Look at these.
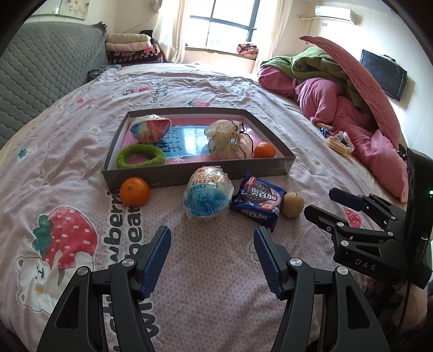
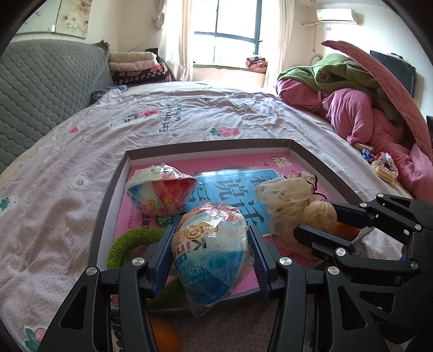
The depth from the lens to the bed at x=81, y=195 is 7.2 inches.
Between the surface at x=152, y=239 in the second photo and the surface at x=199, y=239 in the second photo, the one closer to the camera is the surface at x=199, y=239 in the second photo.
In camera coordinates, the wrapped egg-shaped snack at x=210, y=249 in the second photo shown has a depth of 3.1 inches.
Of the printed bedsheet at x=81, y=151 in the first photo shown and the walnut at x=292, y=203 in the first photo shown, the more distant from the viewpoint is the printed bedsheet.
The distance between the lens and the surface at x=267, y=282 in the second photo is 2.7 inches.
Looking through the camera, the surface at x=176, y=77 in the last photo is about 78.5 inches away.
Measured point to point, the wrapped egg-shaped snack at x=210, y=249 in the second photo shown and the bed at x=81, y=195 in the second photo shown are 8.4 inches apart.
